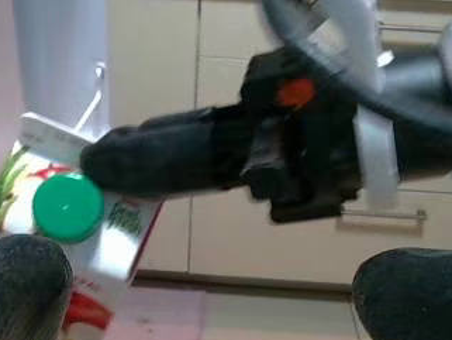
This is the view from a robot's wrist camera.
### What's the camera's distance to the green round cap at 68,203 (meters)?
0.218 meters.

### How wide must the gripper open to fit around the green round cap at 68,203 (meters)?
0.026 meters.

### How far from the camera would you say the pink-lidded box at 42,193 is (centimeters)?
21.7 centimeters.

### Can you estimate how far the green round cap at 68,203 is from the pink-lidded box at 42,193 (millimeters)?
10 millimeters.

